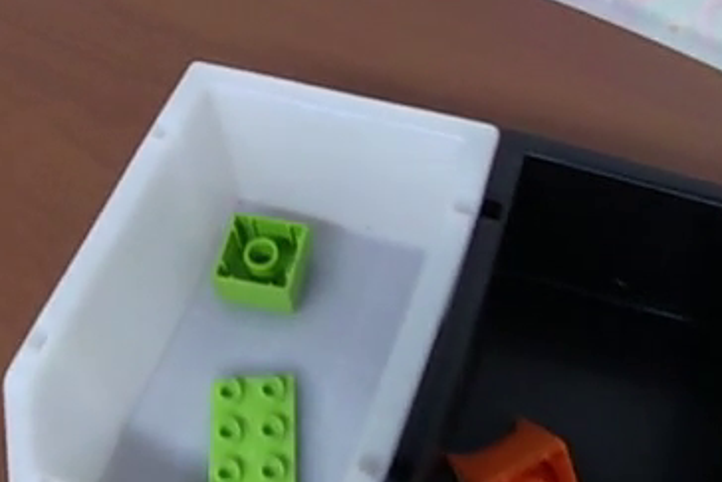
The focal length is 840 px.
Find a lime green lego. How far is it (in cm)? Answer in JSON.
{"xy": [250, 409], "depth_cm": 30.0}
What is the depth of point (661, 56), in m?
0.38
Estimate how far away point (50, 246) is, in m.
0.38
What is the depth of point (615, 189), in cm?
25.6
